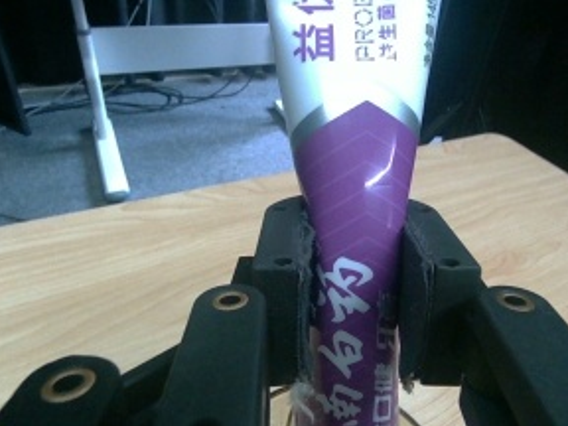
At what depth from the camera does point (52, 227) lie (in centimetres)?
34.8

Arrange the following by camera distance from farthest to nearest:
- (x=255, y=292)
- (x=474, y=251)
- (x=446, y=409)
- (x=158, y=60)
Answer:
(x=158, y=60), (x=474, y=251), (x=446, y=409), (x=255, y=292)

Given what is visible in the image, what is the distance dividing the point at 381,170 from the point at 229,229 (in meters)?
0.29

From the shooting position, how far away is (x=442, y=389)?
0.26 metres

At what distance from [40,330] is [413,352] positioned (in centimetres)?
26.8

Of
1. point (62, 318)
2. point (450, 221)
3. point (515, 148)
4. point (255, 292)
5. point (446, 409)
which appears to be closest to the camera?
point (255, 292)

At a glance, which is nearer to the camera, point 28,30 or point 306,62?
point 306,62

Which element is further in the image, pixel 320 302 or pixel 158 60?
pixel 158 60

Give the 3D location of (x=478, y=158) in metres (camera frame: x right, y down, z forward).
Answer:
(0.235, -0.065, 0.504)

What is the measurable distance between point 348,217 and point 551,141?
154.4cm

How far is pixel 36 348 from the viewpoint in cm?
26.5

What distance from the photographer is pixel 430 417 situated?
0.25 m

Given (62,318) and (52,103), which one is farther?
(52,103)

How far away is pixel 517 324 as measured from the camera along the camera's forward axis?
2.50 inches

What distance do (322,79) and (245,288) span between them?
0.04 meters

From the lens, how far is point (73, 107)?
1804 millimetres

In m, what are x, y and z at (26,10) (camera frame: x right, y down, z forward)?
(-0.981, -0.773, 1.684)

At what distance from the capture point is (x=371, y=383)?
0.09m

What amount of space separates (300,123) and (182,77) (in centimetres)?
220.8

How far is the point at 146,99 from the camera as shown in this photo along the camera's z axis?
6.263ft

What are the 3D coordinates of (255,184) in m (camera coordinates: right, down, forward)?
(-0.027, -0.028, 0.422)

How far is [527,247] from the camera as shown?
1.244ft
